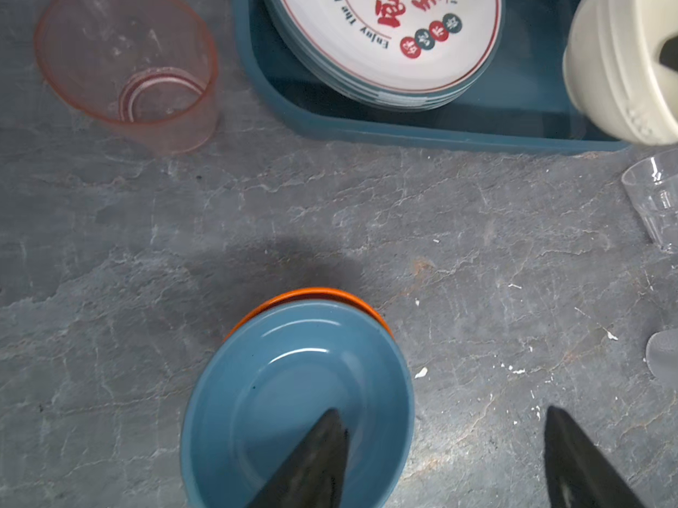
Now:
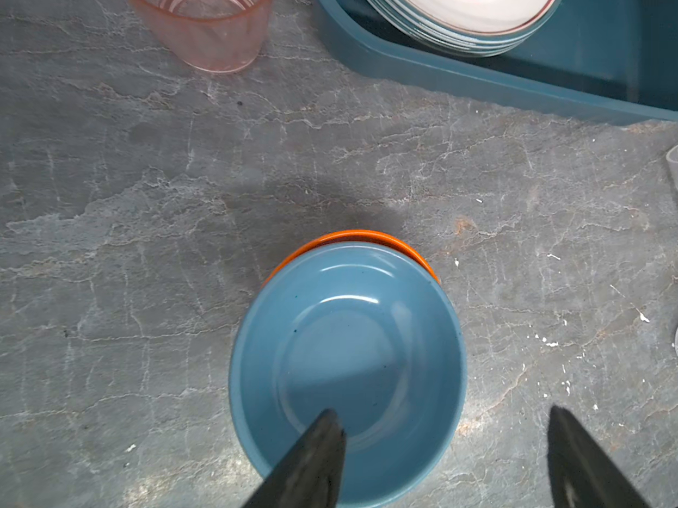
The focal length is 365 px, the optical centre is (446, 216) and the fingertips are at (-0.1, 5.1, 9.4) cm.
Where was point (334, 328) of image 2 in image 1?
[292, 380]
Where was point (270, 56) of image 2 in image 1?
[226, 131]
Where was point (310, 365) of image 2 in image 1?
[268, 418]
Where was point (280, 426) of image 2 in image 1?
[237, 483]
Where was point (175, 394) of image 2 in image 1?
[146, 456]
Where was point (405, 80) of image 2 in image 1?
[355, 140]
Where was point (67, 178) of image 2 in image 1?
[39, 264]
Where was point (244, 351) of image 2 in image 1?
[195, 417]
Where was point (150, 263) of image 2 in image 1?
[119, 334]
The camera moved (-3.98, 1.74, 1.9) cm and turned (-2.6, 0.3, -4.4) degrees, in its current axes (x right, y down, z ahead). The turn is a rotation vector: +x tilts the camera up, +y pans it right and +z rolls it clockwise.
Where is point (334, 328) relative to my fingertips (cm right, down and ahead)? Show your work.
In image 1: (292, 380)
Lens distortion: small
With the camera's turn undone = (292, 380) rotated by (2.6, -0.3, 4.4) degrees = (281, 349)
Parallax in x = 281 − 334 = -53 px
Pixels from centre = 281 − 446 = -165 px
Depth = (focal length × move right − pixels from centre × move ahead) ÷ parallax = (365 × (-3.98) − (-165) × 1.9) ÷ (-53) = (-1452.7 − (-313.5)) ÷ (-53) = -1139.2 ÷ (-53) = 21.5 cm
Right of the camera ≈ -6.6 cm
Down from the camera ≈ 6.1 cm
From the fingertips = (right, down, depth) − fingertips = (-6.6, 6.1, 21.5) − (-0.1, 5.1, 9.4) = (-6.5, 1.0, 12.1) cm
Between the fingers? no
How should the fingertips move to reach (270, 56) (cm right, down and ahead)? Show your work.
In image 1: (226, 131)
Lens distortion: small
With the camera's turn undone = (226, 131) rotated by (2.6, -0.3, 4.4) degrees = (228, 96)
Parallax in x = 228 − 270 = -42 px
Pixels from centre = 228 − 446 = -218 px
Depth = (focal length × move right − pixels from centre × move ahead) ÷ parallax = (365 × (-3.98) − (-218) × 1.9) ÷ (-42) = (-1452.7 − (-414.2)) ÷ (-42) = -1038.5 ÷ (-42) = 24.7 cm
Right of the camera ≈ -12.0 cm
Down from the camera ≈ -10.2 cm
From the fingertips = (right, down, depth) − fingertips = (-12.0, -10.2, 24.7) − (-0.1, 5.1, 9.4) = (-11.9, -15.3, 15.3) cm
Between the fingers? no
